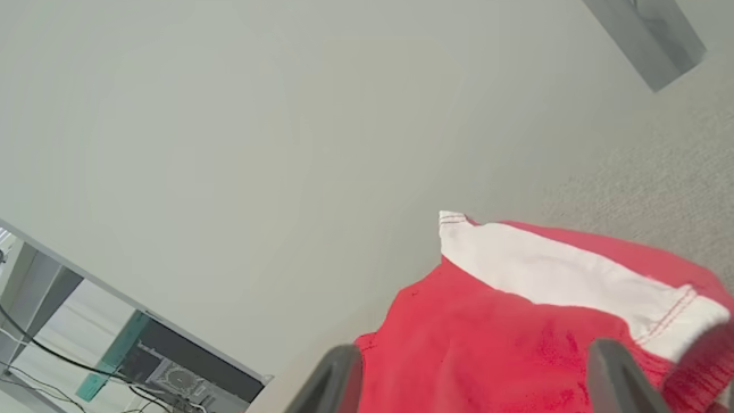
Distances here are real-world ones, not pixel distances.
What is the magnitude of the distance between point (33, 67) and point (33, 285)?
540mm

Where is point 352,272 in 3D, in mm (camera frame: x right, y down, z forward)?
(-22, 109, 932)

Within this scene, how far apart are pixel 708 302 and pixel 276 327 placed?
98.9 centimetres

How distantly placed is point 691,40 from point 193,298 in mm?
905

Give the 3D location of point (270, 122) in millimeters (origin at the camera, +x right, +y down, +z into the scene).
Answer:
(-125, -110, 804)

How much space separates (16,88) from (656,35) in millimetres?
861

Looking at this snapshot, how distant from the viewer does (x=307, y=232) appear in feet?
2.973

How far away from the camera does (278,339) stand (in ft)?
3.597

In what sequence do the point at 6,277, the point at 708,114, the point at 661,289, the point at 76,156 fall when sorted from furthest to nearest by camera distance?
the point at 6,277
the point at 76,156
the point at 708,114
the point at 661,289

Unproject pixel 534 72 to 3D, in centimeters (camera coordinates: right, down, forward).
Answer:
(19.4, -15.6, 65.0)

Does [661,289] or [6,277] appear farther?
[6,277]

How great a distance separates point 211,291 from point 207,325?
10.5 centimetres

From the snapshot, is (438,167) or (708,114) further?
(438,167)

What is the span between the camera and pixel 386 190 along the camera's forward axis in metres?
0.814

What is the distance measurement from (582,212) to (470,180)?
438mm

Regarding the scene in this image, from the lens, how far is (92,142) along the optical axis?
3.021ft

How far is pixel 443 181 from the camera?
77.5 cm

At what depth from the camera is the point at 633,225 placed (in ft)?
0.887

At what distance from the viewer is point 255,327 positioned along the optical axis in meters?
1.093

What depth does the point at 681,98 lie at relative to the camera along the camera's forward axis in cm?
32.6

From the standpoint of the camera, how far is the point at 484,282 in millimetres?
288

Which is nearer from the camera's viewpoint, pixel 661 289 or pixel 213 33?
pixel 661 289

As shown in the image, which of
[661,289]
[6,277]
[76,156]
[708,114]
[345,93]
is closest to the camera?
[661,289]
